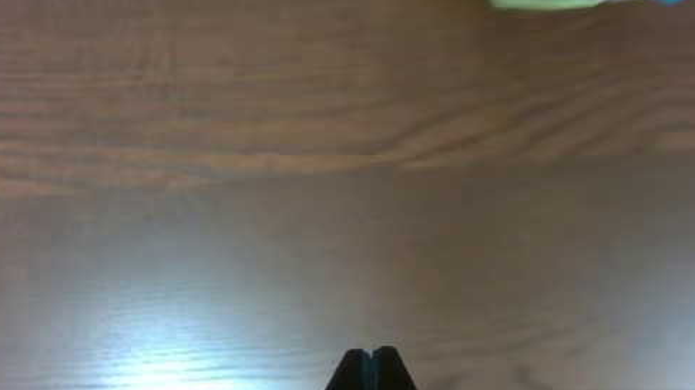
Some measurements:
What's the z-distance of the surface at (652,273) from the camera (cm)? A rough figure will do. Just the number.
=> 40
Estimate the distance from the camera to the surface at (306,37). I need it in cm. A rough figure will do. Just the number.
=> 37
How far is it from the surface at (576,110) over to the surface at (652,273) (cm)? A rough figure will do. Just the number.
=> 16
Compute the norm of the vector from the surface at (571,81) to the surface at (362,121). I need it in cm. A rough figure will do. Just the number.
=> 18
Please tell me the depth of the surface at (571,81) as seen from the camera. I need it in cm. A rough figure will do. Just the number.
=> 39
